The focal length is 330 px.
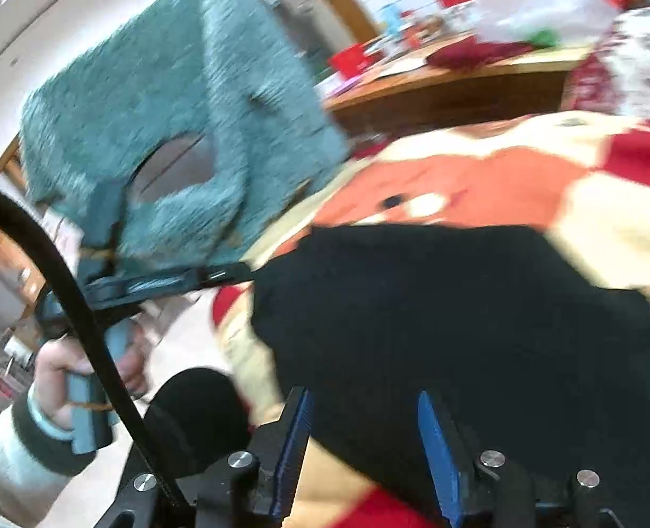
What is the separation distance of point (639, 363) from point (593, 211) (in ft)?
0.393

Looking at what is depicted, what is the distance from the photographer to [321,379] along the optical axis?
0.199 meters

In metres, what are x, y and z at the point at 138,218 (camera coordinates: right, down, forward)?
(-0.257, -0.071, 0.396)

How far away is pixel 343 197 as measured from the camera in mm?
418

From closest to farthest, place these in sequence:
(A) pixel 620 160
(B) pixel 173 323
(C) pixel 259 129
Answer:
1. (A) pixel 620 160
2. (C) pixel 259 129
3. (B) pixel 173 323

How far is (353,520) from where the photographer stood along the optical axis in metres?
0.136

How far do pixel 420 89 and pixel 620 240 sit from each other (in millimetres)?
785

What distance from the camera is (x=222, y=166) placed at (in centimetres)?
43.2

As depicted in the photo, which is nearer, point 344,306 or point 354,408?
point 354,408

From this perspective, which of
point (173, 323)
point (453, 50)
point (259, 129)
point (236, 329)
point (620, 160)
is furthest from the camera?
point (173, 323)

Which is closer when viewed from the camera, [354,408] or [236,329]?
[354,408]

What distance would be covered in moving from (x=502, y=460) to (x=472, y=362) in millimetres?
90

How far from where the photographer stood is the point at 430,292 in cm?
18.9

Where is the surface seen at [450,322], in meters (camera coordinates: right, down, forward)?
(0.069, 0.031, 0.169)

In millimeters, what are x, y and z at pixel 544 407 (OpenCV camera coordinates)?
(97, 61, 110)

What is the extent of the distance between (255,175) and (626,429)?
47.0cm

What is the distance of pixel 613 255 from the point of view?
0.478 ft

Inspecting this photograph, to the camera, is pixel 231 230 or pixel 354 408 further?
pixel 231 230

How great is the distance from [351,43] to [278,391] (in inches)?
118.73

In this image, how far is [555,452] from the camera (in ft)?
0.307

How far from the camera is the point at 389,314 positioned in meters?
0.196

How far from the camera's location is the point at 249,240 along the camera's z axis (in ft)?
1.469

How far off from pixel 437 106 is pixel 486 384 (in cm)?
85.2
